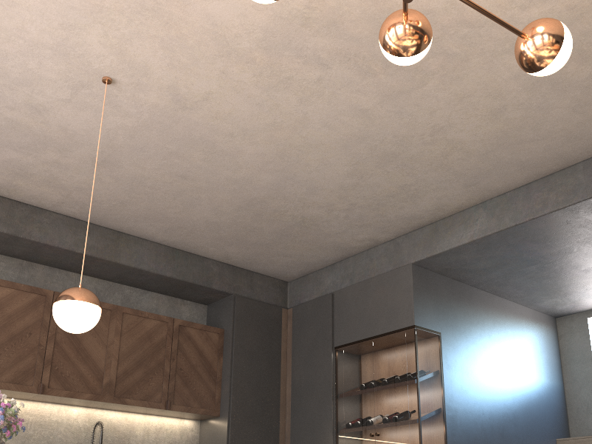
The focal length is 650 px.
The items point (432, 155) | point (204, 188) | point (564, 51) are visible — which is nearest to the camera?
point (564, 51)

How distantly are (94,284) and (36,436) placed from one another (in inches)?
57.4

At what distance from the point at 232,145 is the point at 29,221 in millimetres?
1974

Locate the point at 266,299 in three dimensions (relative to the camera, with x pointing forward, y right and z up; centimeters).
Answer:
(672, -30, -80)

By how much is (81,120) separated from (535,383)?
15.9 feet

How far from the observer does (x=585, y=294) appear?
20.8 feet

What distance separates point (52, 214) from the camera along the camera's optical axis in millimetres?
5538

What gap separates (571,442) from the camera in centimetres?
617

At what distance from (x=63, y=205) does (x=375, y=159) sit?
8.54ft

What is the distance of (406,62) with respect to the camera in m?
2.41

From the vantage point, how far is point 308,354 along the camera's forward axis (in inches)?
250

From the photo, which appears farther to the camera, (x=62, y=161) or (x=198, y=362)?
(x=198, y=362)

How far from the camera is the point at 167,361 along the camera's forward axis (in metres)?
5.90

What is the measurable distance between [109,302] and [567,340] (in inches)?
187

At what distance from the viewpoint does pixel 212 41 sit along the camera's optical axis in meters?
3.66

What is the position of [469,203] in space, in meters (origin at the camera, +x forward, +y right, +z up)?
(5.30, 1.41, 0.15)

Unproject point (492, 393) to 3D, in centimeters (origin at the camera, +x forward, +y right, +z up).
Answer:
(585, 182, -157)

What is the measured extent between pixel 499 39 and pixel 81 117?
258 centimetres

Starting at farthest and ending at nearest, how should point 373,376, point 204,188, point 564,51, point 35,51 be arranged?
point 373,376
point 204,188
point 35,51
point 564,51

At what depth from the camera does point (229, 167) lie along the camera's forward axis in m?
4.85

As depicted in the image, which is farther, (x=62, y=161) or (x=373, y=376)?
(x=373, y=376)

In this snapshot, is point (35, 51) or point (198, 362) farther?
point (198, 362)

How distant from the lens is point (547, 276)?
233 inches
